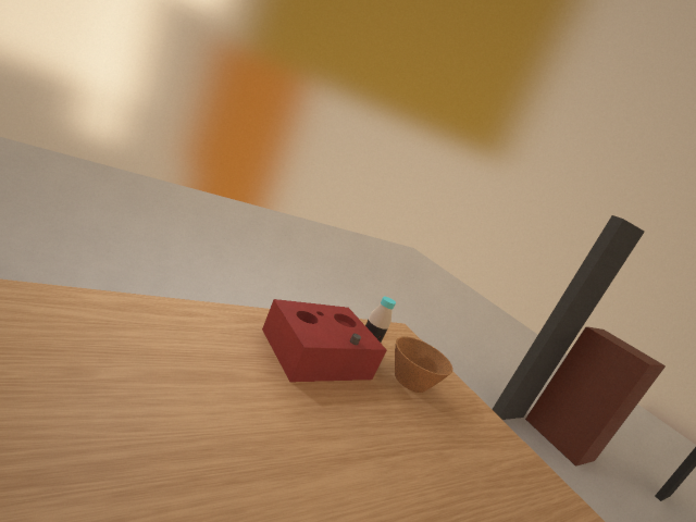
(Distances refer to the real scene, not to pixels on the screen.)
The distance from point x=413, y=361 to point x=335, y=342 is 0.250 m.
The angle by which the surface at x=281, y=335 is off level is 90°.
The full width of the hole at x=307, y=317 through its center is 0.046 m.
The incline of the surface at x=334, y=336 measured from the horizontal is 0°.
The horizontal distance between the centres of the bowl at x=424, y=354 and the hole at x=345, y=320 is 0.182 m.
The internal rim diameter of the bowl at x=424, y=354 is 0.123 m.
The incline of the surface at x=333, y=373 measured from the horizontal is 90°.
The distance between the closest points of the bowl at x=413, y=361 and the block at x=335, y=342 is 0.039 m.
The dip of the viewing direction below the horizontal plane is 16°.
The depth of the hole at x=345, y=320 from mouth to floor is 0.015 m.
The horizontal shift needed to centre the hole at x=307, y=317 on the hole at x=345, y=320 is 0.093 m.
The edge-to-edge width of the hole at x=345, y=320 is 0.052 m.
